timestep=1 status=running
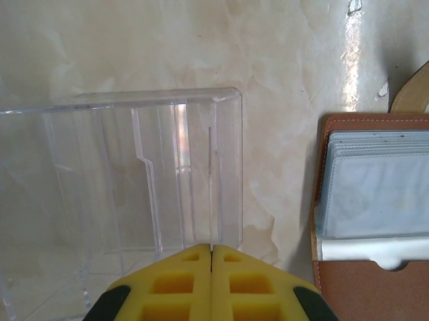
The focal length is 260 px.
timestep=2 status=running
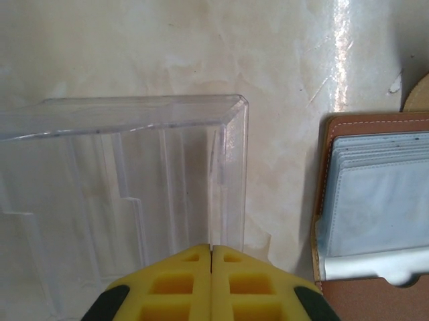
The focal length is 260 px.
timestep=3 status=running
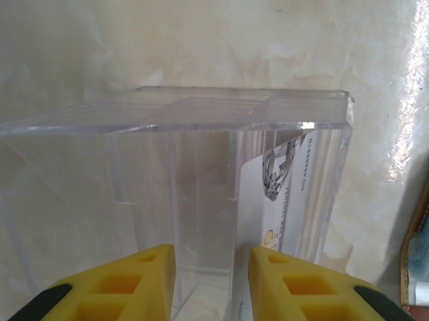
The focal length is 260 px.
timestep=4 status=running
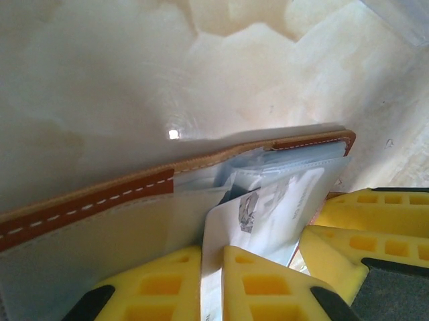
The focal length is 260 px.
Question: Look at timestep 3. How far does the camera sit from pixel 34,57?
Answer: 12.1 cm.

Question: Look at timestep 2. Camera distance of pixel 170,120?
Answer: 12.8 cm.

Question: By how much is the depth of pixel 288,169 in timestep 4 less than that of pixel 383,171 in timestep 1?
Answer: 6.3 cm.

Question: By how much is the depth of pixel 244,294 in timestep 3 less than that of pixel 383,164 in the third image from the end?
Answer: 3.4 cm.

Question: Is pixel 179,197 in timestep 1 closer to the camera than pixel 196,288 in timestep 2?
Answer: No.

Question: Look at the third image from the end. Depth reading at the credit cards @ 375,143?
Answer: 13.5 cm.

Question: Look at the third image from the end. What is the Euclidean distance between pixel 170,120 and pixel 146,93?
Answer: 1.6 cm.

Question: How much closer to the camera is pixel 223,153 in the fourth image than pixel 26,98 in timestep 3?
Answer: 4.7 cm.

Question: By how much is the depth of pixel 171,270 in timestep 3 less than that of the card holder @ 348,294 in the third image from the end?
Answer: 6.8 cm.

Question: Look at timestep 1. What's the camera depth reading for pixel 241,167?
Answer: 16.9 cm.

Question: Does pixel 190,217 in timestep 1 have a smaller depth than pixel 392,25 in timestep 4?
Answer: No.

